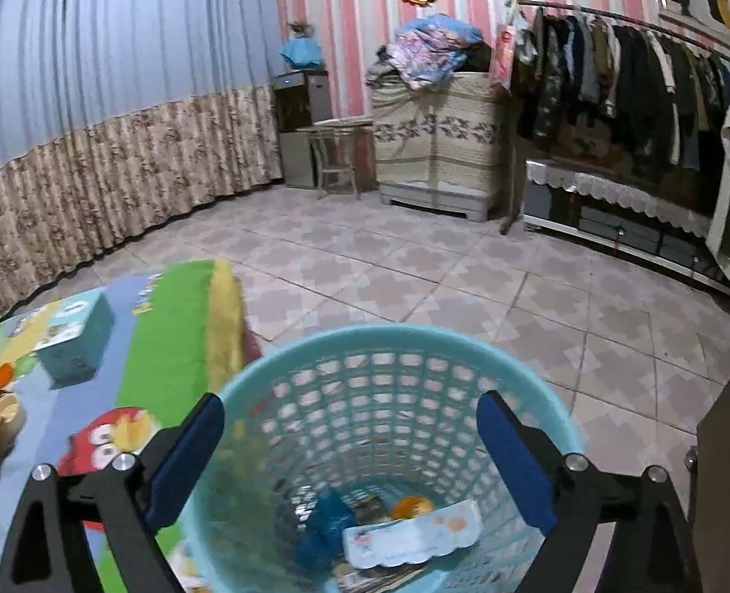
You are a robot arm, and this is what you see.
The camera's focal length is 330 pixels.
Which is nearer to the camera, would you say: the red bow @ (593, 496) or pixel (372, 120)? no red bow in view
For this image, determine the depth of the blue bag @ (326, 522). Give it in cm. approx. 29.7 cm
